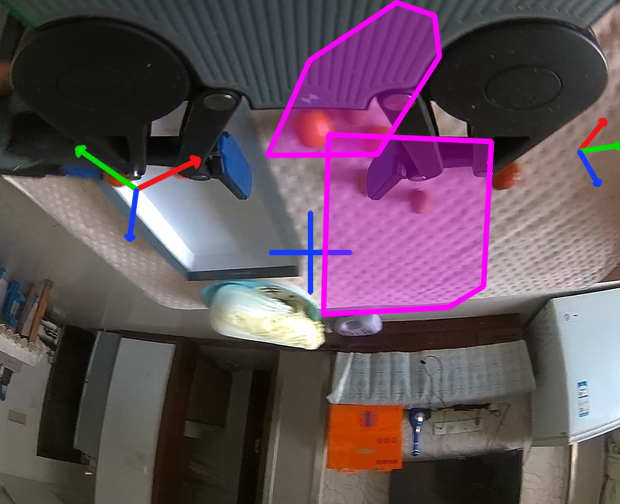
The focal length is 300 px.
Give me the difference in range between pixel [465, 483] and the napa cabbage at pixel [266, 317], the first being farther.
3 feet
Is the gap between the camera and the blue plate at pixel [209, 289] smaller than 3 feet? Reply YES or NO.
YES
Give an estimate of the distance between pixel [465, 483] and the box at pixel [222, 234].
7 feet
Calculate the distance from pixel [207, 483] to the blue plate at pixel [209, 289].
12 feet
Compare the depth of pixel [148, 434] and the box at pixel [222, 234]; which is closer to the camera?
the box at pixel [222, 234]
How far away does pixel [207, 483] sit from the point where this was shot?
9 feet
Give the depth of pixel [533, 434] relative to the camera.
4 feet
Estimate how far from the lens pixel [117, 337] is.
9 feet
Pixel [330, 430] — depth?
5 feet
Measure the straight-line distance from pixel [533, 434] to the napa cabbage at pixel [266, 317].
7 feet
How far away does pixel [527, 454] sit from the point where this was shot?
4 feet
